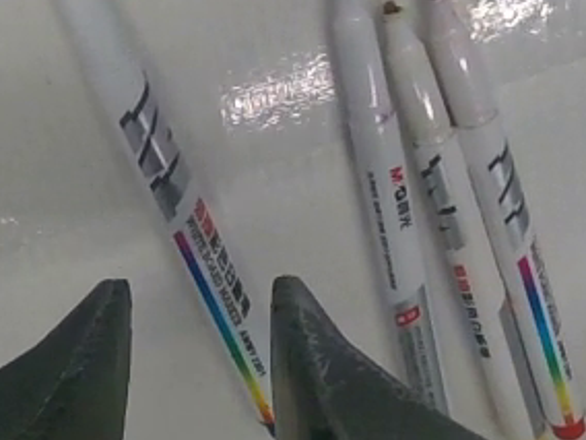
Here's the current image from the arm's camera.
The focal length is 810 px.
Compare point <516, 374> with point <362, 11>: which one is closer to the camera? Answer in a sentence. Of point <516, 374> and point <362, 11>, the camera is closer to point <362, 11>.
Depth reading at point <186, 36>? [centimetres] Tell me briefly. Judging by eye, point <186, 36> is 15.3 centimeters from the camera.
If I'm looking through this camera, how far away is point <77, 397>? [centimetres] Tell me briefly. The depth at point <77, 397> is 9.0 centimeters.
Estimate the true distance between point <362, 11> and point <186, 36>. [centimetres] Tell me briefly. As the crow flies, point <362, 11> to point <186, 36> is 3.4 centimeters.
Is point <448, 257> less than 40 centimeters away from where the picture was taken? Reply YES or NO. YES
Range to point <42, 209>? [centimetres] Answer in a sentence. The estimated depth of point <42, 209> from the camera is 16.2 centimeters.
